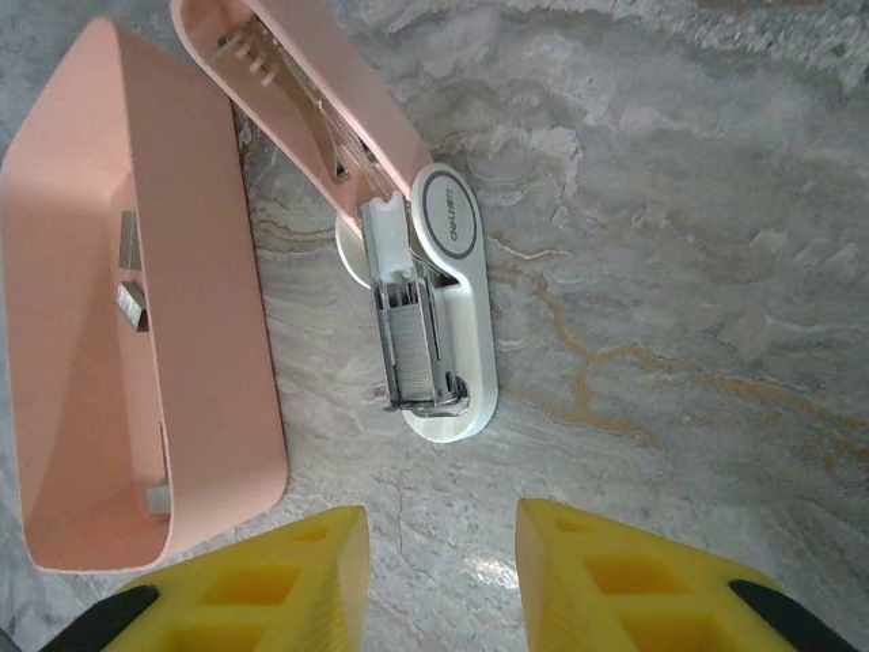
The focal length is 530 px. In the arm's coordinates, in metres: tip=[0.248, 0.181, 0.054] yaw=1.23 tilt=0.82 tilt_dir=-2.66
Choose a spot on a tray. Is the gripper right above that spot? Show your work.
Tray: pixel (82, 231)
Going straight down, the gripper lands at: (545, 486)
Gap right in the image ≈ -0.236 m
Gap up in the image ≈ 0.099 m
Image right, in the arm's axes = (cos(yaw), sin(yaw)) = (cos(1.23), sin(1.23)) = (0.334, 0.942)
Image up, in the arm's axes = (-sin(yaw), cos(yaw)) = (-0.942, 0.334)
Move = gap right × image right + gap up × image up = -0.236 × (0.334, 0.942) + 0.099 × (-0.942, 0.334) = (-0.172, -0.189) m
New position = tip + move = (0.248, 0.181) + (-0.172, -0.189) = (0.076, -0.008) m
Length of the move = √((-0.172)² + (-0.189)²) = 0.256 m
Lined up (within 0.02 m)? 0.256 ≥ 0.02, so no
